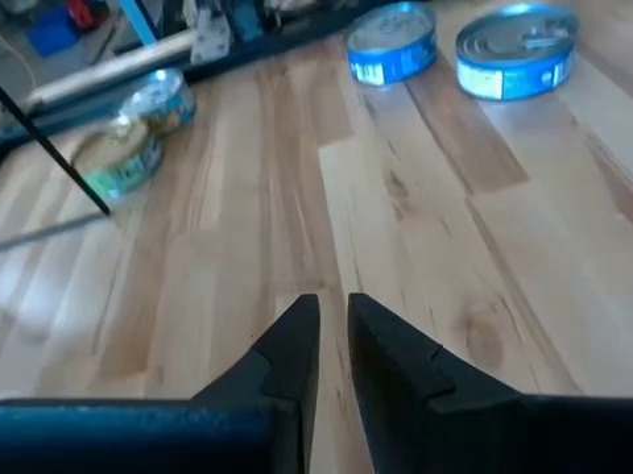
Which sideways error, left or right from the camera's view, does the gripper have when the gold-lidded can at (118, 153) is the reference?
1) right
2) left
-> 1)
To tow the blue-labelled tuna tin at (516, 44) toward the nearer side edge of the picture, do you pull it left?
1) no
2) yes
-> 1)
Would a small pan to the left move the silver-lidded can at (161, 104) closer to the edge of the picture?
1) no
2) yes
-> 1)
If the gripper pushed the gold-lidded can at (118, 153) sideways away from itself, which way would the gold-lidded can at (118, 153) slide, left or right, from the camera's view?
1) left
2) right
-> 1)
